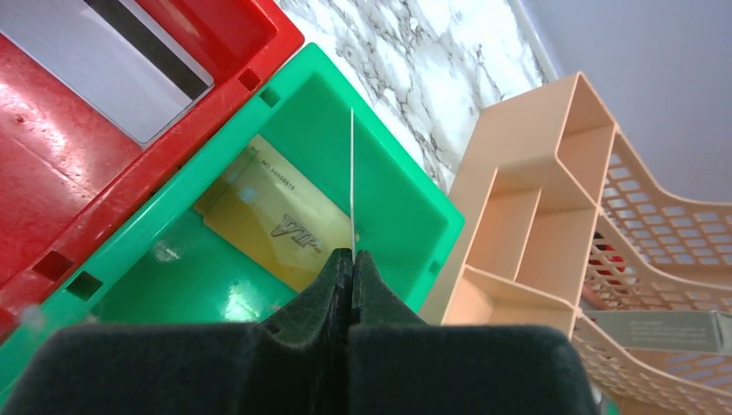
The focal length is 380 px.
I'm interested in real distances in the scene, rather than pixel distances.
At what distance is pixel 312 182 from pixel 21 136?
5.45 inches

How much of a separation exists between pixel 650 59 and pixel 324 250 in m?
0.383

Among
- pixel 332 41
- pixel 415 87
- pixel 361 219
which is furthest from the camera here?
pixel 415 87

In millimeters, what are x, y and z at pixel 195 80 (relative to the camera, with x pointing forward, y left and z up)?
(201, 93, 70)

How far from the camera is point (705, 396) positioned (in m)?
0.295

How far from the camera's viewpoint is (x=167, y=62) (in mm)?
195

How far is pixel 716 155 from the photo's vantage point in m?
0.390

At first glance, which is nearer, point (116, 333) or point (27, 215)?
point (116, 333)

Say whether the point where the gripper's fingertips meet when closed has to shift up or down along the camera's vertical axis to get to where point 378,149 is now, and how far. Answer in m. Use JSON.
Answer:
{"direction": "up", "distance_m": 0.047}

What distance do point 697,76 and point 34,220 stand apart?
520mm

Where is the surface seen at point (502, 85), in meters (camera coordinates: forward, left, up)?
(0.367, -0.132, 0.122)

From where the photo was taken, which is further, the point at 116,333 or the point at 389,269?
the point at 389,269

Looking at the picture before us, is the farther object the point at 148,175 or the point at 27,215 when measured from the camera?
the point at 27,215

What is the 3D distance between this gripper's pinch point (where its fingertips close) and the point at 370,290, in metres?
0.052

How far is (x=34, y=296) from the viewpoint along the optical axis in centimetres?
10.2

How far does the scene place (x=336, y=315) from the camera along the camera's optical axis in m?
0.085

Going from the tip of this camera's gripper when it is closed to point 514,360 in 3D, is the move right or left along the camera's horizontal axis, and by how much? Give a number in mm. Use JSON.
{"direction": "right", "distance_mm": 18}

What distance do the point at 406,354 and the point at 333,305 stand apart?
0.059m

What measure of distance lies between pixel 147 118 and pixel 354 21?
0.161m

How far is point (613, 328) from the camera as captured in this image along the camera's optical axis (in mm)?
344

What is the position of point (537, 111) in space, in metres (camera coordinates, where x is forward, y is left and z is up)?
(0.282, -0.128, 0.075)

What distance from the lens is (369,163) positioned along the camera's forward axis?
0.190 metres

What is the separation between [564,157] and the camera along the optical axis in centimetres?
30.8

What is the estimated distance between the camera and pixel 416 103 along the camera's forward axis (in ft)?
0.983

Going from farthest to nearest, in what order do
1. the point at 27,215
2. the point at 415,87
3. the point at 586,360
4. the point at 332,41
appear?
the point at 586,360 → the point at 415,87 → the point at 332,41 → the point at 27,215

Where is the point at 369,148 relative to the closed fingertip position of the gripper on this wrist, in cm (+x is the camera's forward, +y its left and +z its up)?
(3.1, -0.6, 4.8)

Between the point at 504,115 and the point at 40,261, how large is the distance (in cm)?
30.9
